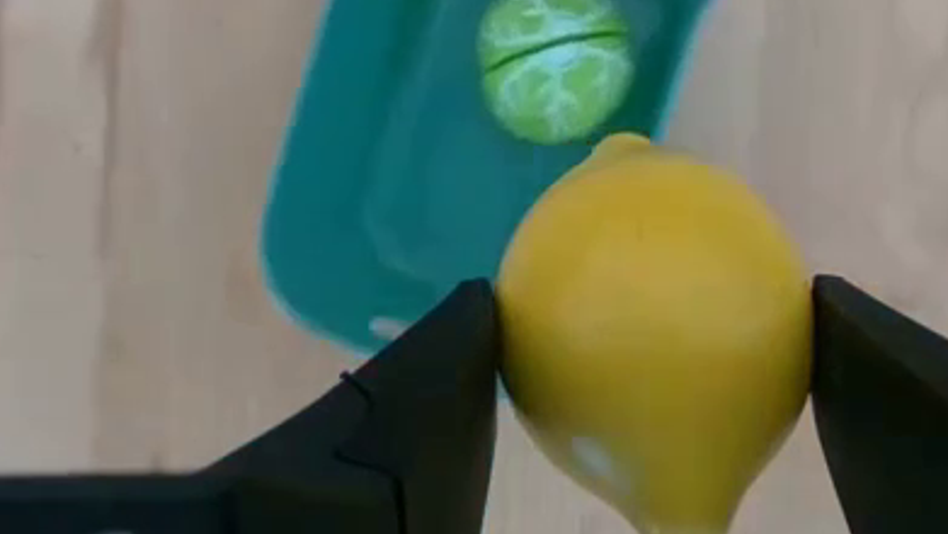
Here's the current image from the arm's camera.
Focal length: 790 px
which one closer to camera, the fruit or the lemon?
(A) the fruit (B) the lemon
(B)
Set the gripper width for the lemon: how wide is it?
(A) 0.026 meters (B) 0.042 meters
(B)
